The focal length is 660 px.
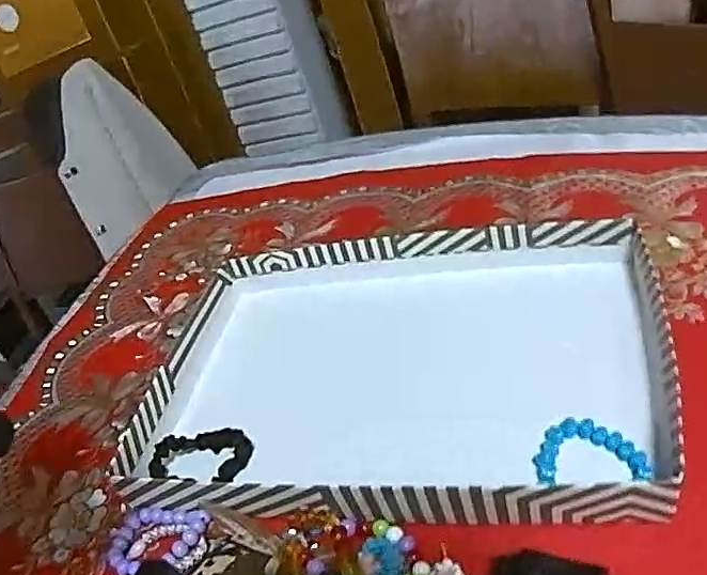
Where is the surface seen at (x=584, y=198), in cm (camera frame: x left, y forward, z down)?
(-20.0, 54.4, -8.3)

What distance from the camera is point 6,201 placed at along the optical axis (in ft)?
3.885

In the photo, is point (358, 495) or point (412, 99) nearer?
point (358, 495)

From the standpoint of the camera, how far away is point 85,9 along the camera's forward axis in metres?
1.155

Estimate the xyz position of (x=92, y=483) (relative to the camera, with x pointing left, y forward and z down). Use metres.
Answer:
(0.187, 0.424, 0.134)

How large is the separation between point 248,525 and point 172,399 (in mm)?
148

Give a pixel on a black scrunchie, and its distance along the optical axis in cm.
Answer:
(201,452), 41.3 cm

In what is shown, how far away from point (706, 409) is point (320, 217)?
40.6 centimetres

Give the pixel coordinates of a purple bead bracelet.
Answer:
[158, 532]

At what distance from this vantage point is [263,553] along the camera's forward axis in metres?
0.315

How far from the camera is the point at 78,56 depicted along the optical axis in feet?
4.031

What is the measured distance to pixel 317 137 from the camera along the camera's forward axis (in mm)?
1349

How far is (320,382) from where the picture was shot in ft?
1.436

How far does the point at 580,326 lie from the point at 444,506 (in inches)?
6.71

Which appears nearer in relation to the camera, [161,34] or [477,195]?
[477,195]

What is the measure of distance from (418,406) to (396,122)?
38.15 inches

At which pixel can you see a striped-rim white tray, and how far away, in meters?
(402, 503), 0.314 meters

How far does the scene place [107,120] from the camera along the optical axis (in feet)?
3.413

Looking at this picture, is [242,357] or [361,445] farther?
[242,357]

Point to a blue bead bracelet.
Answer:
(591, 447)

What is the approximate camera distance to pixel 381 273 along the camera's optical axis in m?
0.512
